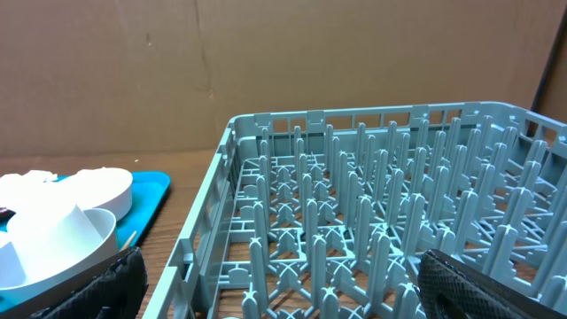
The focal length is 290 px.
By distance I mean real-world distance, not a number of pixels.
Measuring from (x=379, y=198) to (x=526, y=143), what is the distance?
0.29m

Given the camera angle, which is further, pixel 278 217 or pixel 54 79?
pixel 54 79

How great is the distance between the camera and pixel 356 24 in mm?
537

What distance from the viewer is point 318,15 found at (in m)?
0.53

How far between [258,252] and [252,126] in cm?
29.8

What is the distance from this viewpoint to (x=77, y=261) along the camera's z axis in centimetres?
27.6

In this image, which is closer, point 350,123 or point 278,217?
point 278,217

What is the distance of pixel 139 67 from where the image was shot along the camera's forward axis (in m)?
0.56

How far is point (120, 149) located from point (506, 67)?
83.3 cm

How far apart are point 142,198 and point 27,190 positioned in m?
0.17

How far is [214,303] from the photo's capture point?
0.27m

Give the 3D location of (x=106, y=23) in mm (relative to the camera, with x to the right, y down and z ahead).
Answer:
(-318, -246, 519)

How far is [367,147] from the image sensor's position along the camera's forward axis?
1.481 feet

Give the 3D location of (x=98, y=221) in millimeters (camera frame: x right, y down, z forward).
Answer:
(-218, 76, 341)

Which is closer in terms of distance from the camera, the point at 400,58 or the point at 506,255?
the point at 506,255

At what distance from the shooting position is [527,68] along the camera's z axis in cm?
58.5

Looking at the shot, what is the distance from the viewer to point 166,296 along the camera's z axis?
18.6cm
